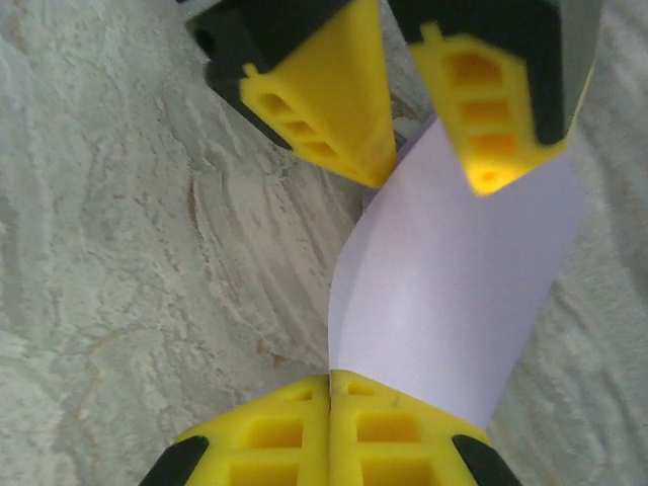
Question: How far is the point at column 411, row 270 from me, looking through this camera? Give it in centimeters. No need to be exact.
Answer: 16

Question: Depth to the paper located at column 456, row 294, please. Give it in centimeters. No need to be exact.
Answer: 17

Question: Estimate the camera's range to the point at column 576, row 358. Give it in centimeters. No need to be exact.
Answer: 18

Question: In the actual world, the point at column 535, row 239 is how far from the point at column 624, row 343? Give it in centimeters. No need to be exact.
Answer: 7

